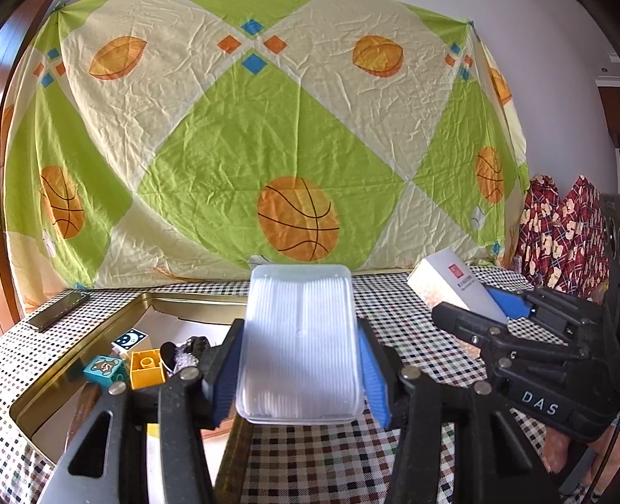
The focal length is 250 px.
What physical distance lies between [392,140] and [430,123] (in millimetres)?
126

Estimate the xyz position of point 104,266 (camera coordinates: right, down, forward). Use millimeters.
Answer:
(-413, 25, 384)

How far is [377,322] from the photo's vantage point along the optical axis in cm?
35.4

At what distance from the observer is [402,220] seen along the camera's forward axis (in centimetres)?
51.0

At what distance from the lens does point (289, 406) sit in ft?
0.285

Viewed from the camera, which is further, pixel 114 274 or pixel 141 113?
pixel 114 274

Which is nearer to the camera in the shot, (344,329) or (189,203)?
(344,329)

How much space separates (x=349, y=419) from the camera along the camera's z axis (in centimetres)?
8.7

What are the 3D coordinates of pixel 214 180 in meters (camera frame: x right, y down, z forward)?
(-0.164, -0.125, 0.404)

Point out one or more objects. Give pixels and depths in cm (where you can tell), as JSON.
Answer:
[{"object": "checked tablecloth", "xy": [328, 465], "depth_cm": 13.5}, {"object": "gold tin", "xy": [79, 362]}]

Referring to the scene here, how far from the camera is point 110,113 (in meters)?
0.311

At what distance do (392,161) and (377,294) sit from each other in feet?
0.879

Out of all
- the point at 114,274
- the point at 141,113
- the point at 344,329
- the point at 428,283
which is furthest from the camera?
the point at 114,274

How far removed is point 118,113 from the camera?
0.318m

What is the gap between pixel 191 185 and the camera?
396 millimetres

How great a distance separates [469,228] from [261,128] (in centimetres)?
54.2

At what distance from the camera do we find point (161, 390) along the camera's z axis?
5.8cm

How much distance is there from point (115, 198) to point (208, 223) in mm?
207
